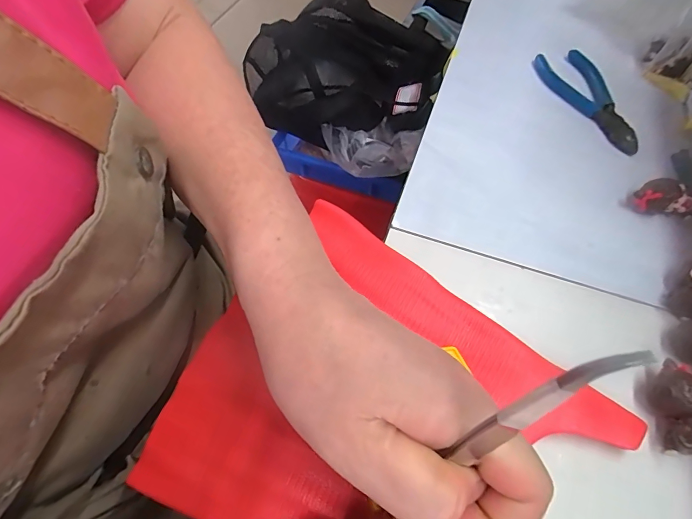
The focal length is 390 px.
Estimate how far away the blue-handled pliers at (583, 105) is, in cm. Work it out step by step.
Opposite edges: (536, 55), (638, 146)
True span across the line of sight ~ 11.8 cm
Span in the image = sqrt((638 - 536)**2 + (146 - 55)**2) = 137 px
Depth = focal length * true span / span in the image = 390 * 11.8 / 137 = 33.6 cm
